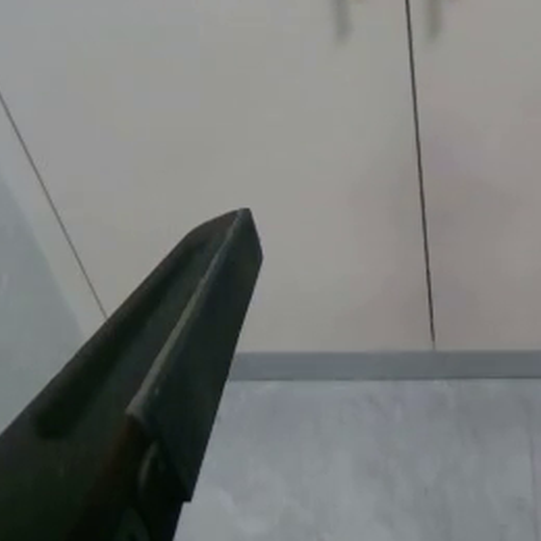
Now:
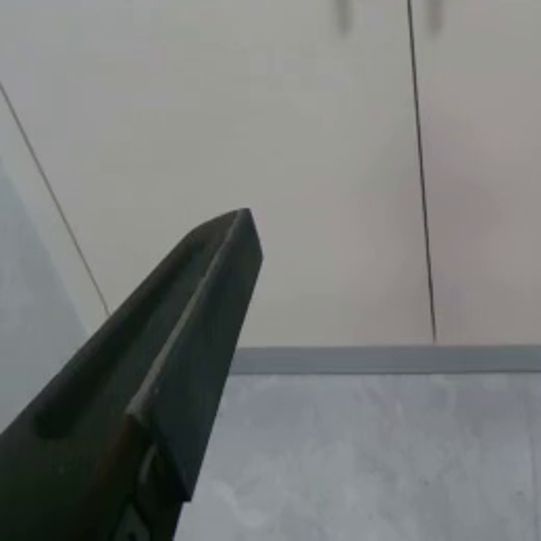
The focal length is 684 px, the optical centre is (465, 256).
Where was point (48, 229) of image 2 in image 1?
[46, 235]
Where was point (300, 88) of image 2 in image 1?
[298, 93]
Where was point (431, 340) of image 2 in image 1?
[430, 345]
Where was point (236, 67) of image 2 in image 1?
[233, 72]
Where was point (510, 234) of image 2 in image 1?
[510, 238]
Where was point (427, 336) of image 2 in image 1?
[426, 341]
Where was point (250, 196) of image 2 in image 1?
[249, 201]
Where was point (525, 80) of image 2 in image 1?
[524, 84]
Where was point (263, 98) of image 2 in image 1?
[261, 103]
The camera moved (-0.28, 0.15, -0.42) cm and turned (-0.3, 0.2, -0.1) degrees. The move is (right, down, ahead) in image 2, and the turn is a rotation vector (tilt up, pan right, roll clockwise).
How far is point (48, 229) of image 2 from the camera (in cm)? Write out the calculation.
Match in image 1: (46, 235)
Lens distortion: small
With the camera's turn undone = (46, 235) rotated by (0.3, -0.2, 0.1) degrees = (43, 231)
Shift in x = 43 − 48 = -5 px, too small to triangulate
Depth by eye ≈ 74.6 cm
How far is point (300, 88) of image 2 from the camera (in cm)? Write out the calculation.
Match in image 1: (298, 93)
Lens distortion: small
With the camera's turn undone = (298, 93) rotated by (0.3, -0.2, 0.1) degrees = (296, 89)
Shift in x = 296 − 300 = -4 px, too small to triangulate
Depth by eye ≈ 65.2 cm
